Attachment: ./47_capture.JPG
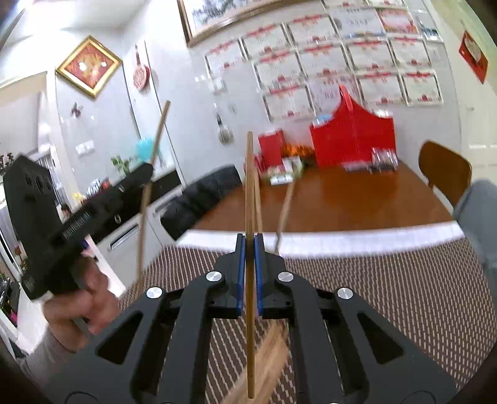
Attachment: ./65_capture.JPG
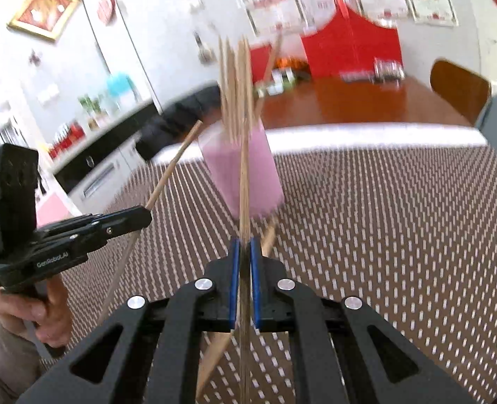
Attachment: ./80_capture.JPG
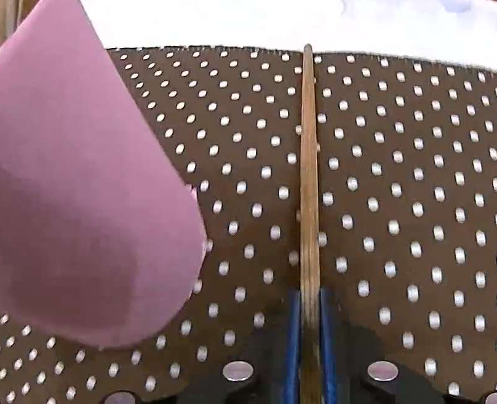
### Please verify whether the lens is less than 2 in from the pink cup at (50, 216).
no

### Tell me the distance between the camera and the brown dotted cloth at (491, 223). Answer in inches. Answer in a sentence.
Its depth is about 4.7 in.

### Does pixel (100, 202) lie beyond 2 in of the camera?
yes

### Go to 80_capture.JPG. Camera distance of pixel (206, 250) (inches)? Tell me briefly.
5.4 in or so.

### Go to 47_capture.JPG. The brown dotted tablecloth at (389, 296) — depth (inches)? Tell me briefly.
8.4 in or so.

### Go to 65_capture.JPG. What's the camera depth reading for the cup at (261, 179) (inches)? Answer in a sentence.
It's 10.0 in away.

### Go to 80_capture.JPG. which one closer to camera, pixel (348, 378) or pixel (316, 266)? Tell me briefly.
Looks like pixel (348, 378).

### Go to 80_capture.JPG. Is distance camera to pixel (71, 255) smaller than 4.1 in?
yes

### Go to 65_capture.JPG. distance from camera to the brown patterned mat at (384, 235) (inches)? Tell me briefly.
About 7.6 in from the camera.

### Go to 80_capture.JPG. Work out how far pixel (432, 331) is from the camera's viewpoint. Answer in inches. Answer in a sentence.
I'd estimate 4.2 in.

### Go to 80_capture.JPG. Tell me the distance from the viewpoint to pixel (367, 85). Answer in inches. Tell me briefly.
6.3 in or so.

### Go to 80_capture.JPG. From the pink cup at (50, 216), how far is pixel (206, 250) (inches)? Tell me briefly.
Around 2.9 in, point to point.

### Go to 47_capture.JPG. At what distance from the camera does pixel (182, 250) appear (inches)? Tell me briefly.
Roughly 20.5 in from the viewpoint.

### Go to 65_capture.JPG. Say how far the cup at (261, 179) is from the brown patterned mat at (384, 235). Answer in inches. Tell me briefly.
Close to 6.1 in.

